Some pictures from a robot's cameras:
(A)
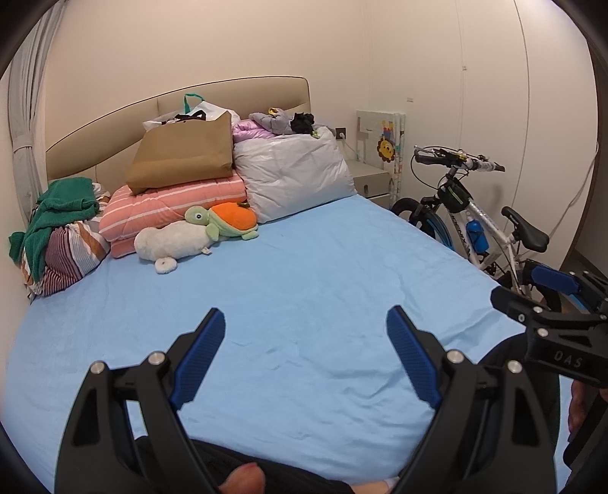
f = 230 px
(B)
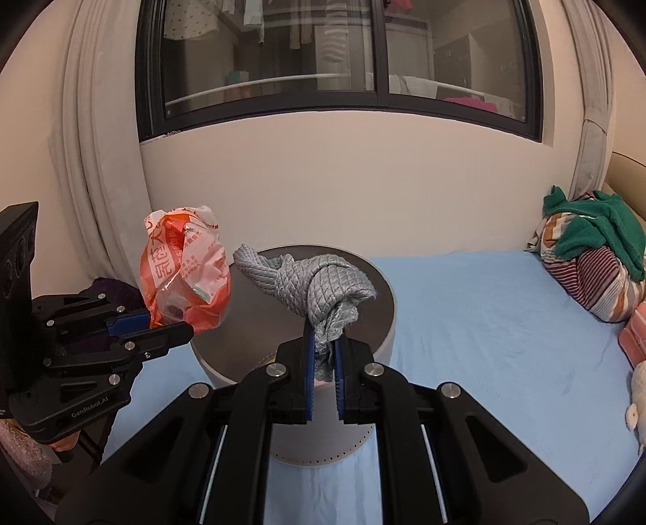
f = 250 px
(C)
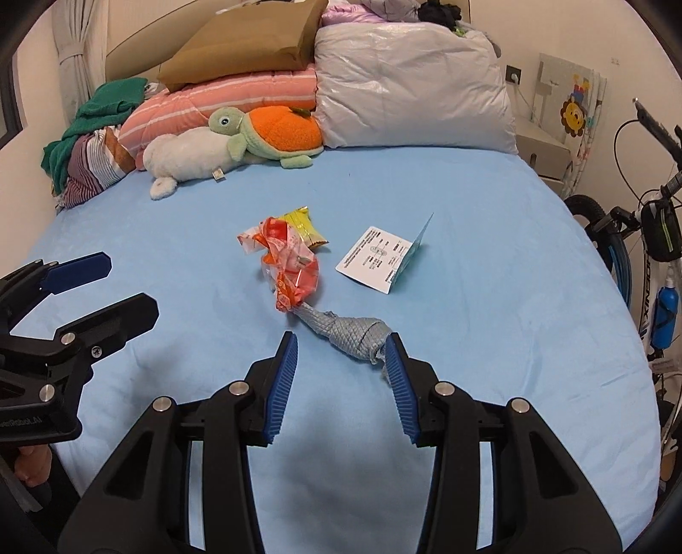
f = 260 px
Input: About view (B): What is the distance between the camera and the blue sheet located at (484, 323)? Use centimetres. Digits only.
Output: 54.9
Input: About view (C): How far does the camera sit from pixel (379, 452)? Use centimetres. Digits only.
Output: 17.1
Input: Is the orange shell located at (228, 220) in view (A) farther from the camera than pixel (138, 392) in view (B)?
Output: yes
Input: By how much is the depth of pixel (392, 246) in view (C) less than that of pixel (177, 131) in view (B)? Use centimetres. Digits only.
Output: 35.2
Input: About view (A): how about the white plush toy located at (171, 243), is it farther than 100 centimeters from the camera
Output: no
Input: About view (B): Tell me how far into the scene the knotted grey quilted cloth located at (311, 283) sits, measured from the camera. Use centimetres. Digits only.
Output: 11.2
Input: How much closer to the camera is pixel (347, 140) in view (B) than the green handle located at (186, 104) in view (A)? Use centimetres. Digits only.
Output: 19.8
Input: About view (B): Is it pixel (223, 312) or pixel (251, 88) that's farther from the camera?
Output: pixel (251, 88)
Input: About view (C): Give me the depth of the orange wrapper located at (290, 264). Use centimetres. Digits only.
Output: 23.5
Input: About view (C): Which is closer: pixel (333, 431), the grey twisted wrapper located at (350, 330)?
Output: pixel (333, 431)
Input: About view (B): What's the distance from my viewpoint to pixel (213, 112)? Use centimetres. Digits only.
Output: 67.1
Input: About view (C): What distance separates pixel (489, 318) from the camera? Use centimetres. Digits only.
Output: 24.2
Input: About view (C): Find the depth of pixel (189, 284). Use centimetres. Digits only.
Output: 29.3
